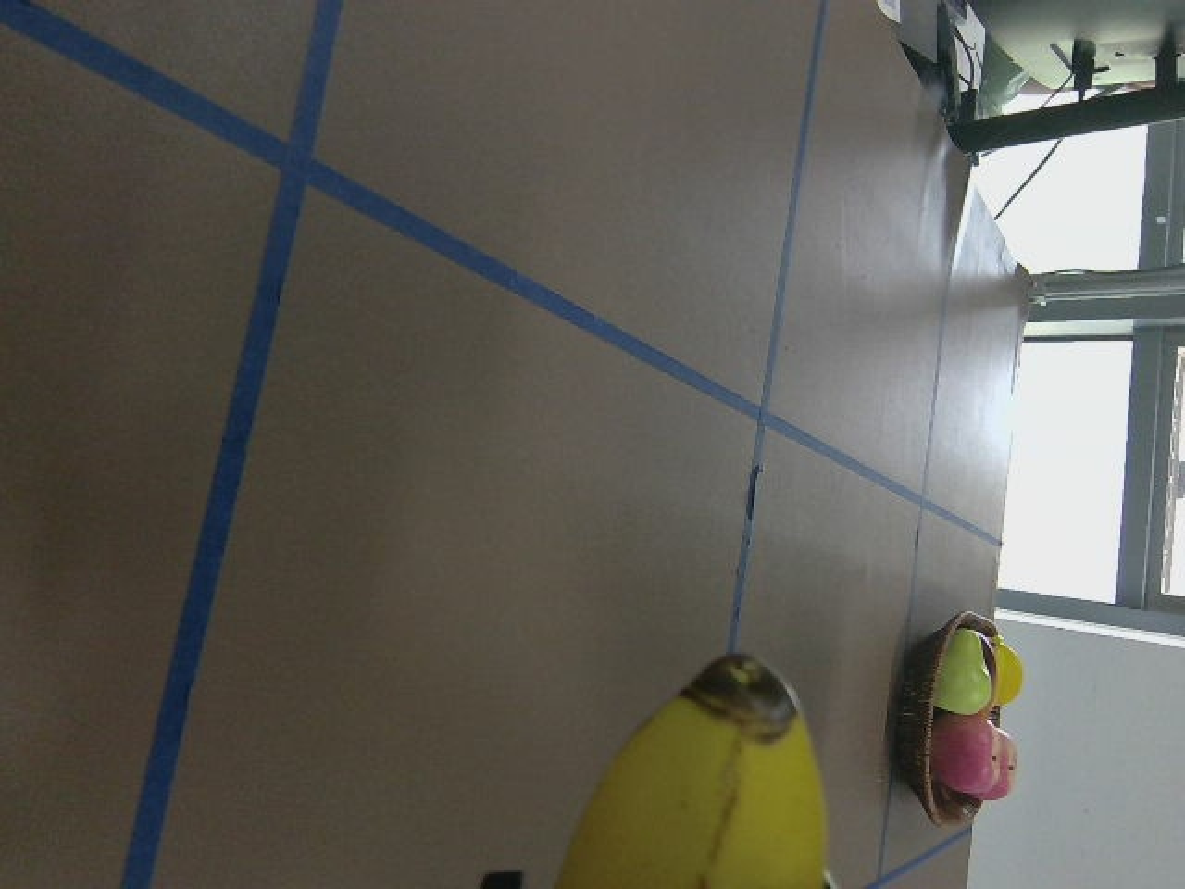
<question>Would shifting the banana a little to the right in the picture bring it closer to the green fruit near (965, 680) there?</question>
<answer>Yes.</answer>
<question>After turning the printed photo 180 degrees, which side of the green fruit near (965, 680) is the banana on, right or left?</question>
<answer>Right.</answer>
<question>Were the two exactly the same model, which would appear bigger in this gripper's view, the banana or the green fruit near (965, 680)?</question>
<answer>The banana.</answer>
